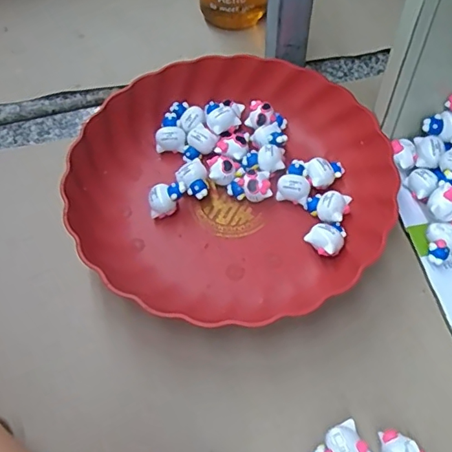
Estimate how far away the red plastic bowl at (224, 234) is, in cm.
40.6
